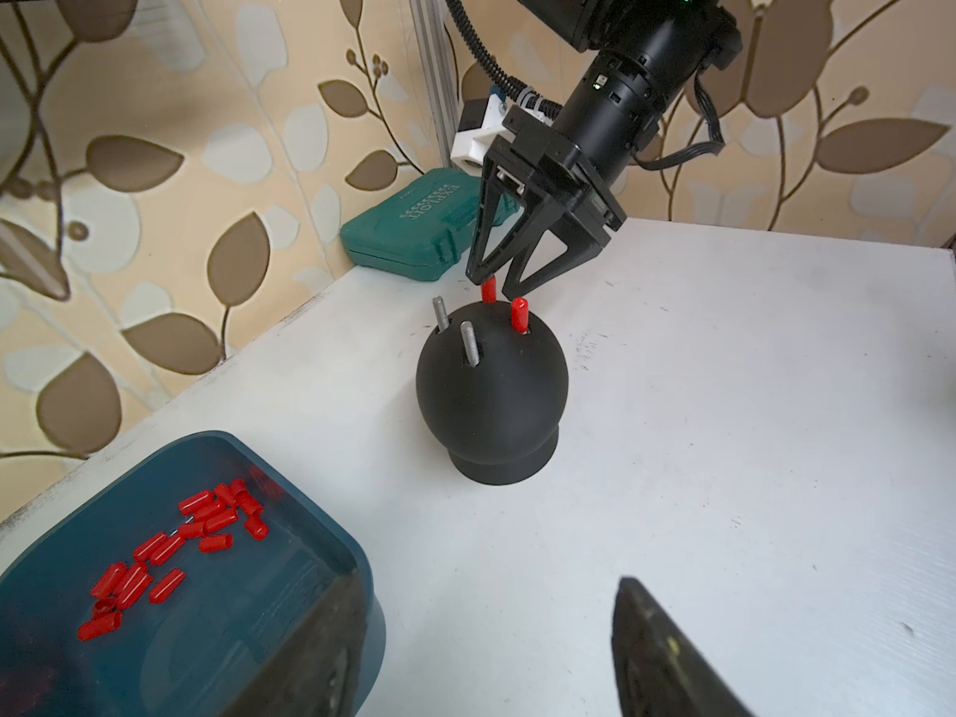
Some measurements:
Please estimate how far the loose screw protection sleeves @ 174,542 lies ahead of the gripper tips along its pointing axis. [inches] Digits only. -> 6.6
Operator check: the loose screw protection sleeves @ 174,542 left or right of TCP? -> left
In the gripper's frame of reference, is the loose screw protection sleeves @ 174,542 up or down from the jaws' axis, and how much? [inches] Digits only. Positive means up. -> -6.9
